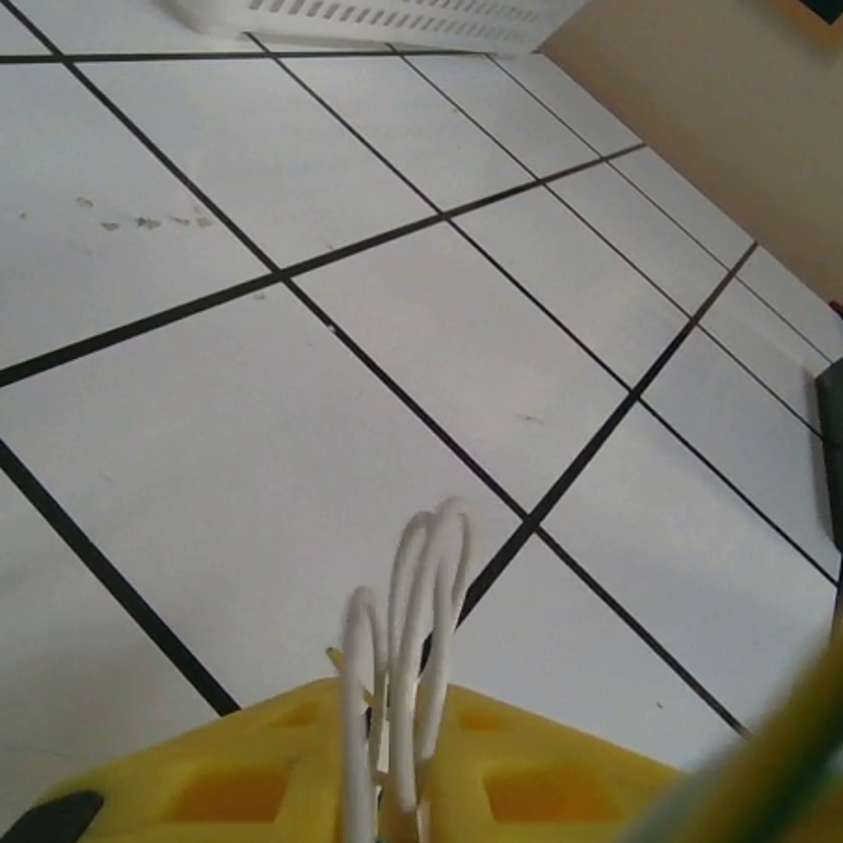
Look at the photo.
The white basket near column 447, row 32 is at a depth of 37.5cm.
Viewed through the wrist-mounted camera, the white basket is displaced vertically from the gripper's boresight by 9.8cm up.
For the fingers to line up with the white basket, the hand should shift 3.5cm right.
